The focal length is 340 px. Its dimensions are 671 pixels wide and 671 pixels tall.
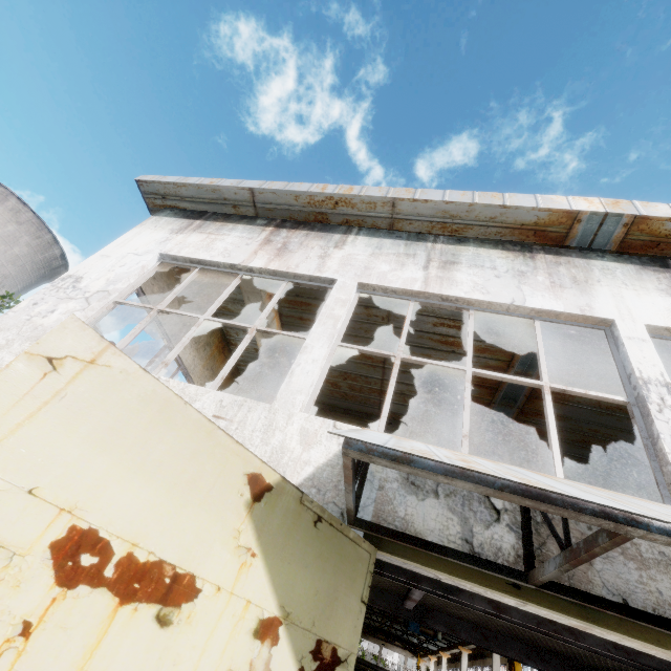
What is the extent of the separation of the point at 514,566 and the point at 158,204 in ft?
31.2

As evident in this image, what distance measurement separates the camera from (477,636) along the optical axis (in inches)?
168

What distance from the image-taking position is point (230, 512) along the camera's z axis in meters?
1.97

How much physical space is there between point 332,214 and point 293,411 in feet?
15.6

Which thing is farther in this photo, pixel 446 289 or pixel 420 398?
pixel 420 398

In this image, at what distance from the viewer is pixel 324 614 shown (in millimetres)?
2277

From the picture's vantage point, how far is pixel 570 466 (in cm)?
1044

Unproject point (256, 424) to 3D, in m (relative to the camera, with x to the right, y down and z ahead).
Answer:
(-0.90, 1.01, 3.82)

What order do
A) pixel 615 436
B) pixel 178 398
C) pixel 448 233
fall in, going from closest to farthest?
pixel 178 398 < pixel 448 233 < pixel 615 436

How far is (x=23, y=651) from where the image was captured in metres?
1.24

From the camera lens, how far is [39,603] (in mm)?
1305

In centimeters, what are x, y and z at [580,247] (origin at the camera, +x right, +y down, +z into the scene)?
(452, -162, 620)

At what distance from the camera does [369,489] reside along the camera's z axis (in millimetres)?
3248

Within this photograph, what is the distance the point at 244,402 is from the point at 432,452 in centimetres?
248

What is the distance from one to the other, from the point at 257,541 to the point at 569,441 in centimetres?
1092

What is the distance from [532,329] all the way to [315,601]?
24.4 feet

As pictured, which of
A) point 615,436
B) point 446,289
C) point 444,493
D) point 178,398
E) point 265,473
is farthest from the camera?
point 615,436

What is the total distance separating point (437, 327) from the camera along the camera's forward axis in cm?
845

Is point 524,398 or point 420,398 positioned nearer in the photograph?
point 524,398

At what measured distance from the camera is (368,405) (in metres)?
11.7

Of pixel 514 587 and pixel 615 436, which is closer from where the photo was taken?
pixel 514 587

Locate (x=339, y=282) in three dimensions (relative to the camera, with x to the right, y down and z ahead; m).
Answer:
(0.06, -0.90, 5.68)

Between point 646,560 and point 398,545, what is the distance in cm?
200
